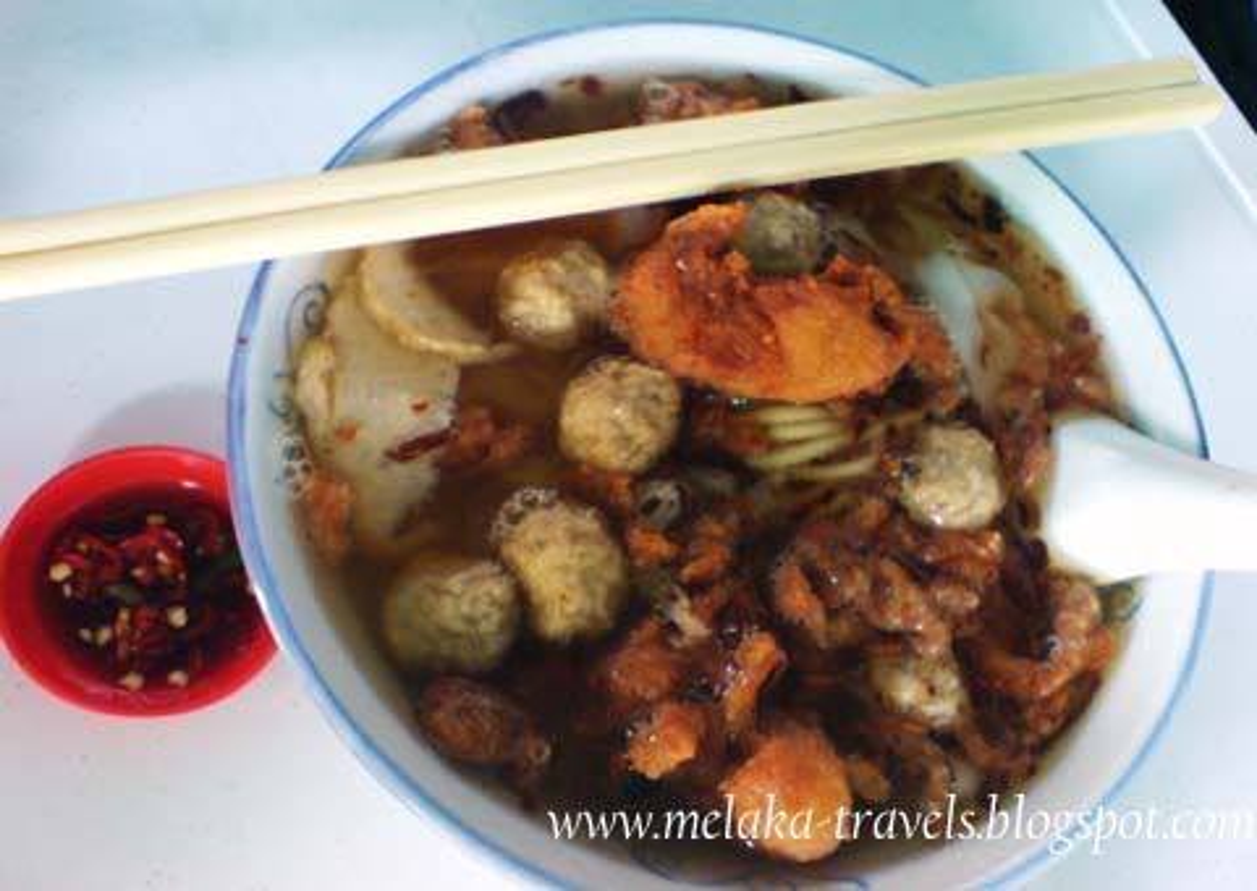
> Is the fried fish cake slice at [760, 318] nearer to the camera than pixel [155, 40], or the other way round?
fried fish cake slice at [760, 318]
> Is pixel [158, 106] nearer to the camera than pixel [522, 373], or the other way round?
pixel [522, 373]
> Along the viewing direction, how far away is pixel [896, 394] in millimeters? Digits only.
384
